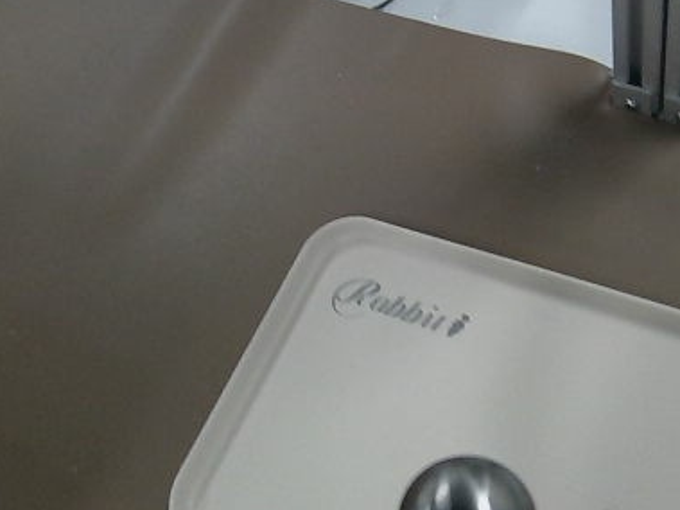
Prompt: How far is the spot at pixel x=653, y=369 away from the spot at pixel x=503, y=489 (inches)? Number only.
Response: 13.5

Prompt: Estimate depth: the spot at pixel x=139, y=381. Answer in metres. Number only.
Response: 0.534

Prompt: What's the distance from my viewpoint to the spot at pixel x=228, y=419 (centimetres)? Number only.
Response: 49.8

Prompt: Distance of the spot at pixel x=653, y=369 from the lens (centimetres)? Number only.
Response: 43.8

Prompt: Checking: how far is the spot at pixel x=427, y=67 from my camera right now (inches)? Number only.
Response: 23.3

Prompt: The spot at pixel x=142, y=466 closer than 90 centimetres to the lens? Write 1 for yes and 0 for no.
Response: 1

